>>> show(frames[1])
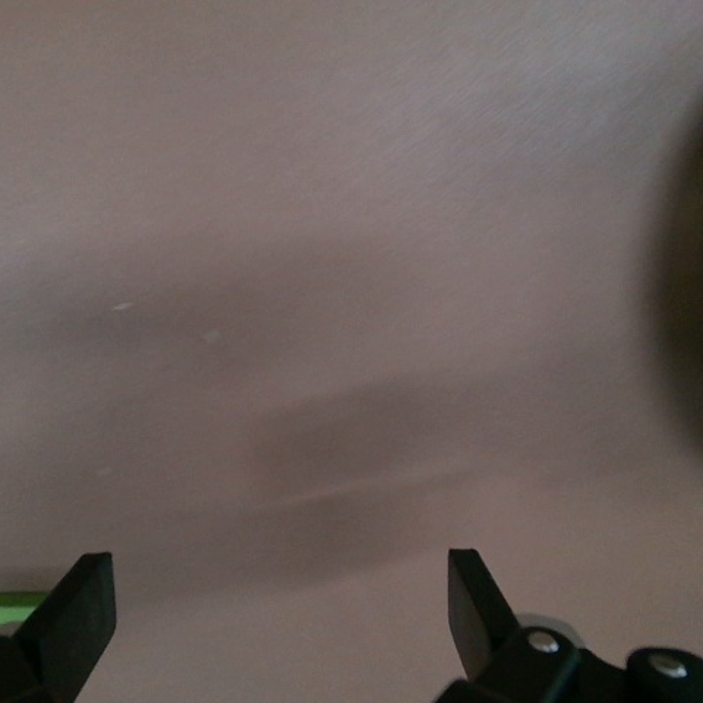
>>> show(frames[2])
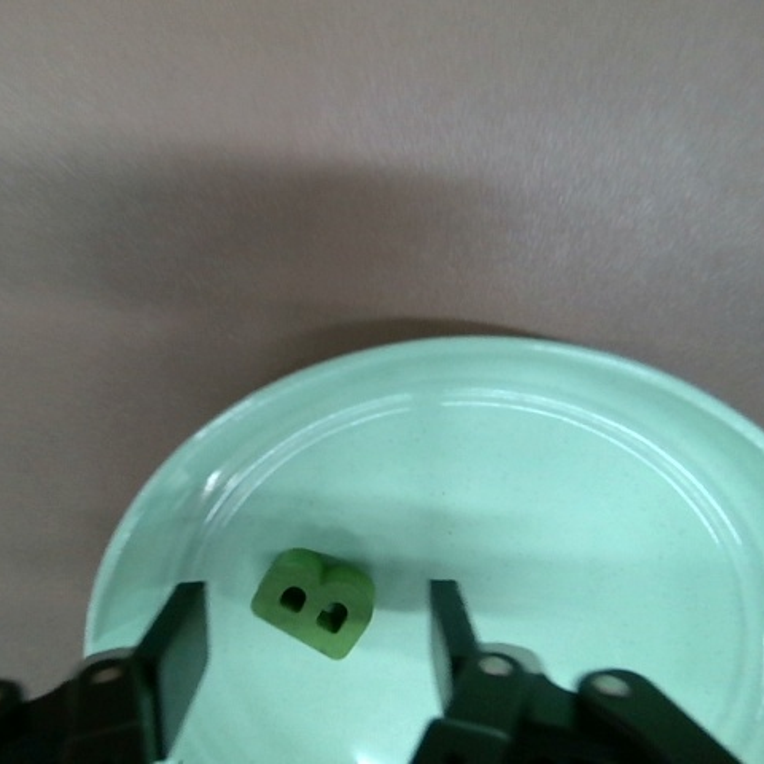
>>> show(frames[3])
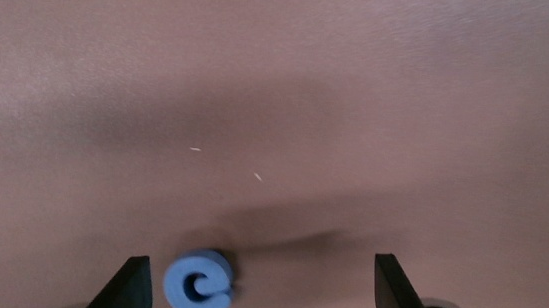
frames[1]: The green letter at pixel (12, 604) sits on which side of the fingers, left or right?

left

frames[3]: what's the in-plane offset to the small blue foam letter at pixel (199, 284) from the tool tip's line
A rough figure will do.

3cm to the left / 2cm down

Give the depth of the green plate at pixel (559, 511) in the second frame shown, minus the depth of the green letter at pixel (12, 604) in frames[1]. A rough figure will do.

-5cm

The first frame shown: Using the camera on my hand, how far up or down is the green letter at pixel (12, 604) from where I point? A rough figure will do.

4cm down

